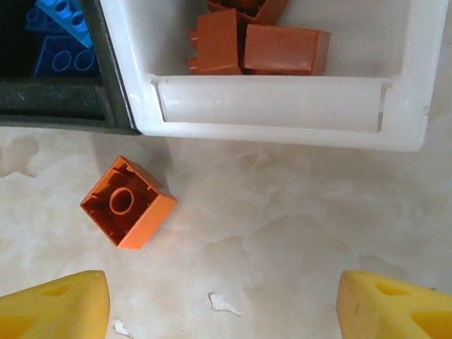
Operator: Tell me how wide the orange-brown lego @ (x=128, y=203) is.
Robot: about 0.036 m
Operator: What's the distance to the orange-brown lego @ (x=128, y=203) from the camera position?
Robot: about 0.184 m
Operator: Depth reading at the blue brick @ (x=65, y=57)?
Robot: about 0.222 m
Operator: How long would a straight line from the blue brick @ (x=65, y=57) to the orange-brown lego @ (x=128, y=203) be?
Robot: about 0.098 m
